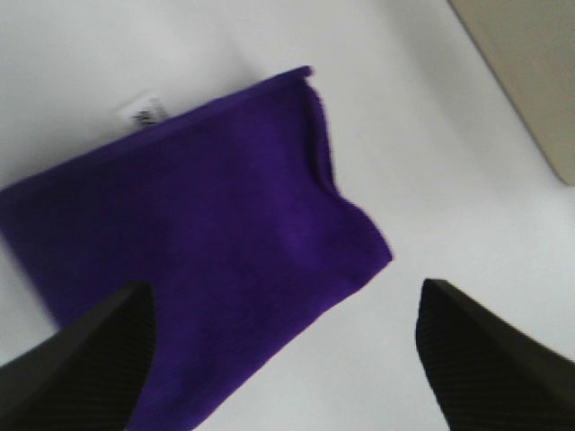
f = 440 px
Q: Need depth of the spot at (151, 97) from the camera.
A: That's 22.7 centimeters.
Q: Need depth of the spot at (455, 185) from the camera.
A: That's 33.3 centimeters.
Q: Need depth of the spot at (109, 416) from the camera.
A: That's 9.4 centimeters.
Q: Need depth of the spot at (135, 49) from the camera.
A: That's 22.8 centimeters.
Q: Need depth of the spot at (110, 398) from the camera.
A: That's 9.4 centimeters.
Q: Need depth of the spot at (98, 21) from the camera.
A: That's 22.2 centimeters.
